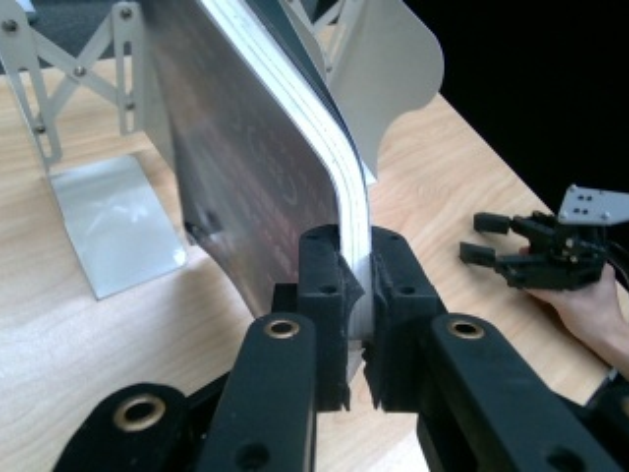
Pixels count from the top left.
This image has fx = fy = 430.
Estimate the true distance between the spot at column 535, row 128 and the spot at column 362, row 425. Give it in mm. 915 millimetres
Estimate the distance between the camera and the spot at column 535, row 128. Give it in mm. 1016 millimetres
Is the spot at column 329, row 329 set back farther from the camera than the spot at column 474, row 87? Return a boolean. false
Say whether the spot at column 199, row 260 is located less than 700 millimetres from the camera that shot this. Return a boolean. true
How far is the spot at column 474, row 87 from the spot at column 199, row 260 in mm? 979 millimetres
